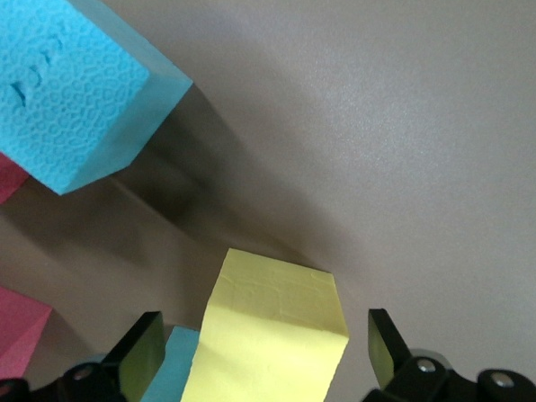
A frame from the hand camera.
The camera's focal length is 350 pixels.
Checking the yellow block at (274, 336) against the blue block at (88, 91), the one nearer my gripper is the yellow block.
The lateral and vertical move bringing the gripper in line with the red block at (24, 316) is 13.8 centimeters to the left and 1.6 centimeters down.
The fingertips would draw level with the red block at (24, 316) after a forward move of 3.0 centimeters.
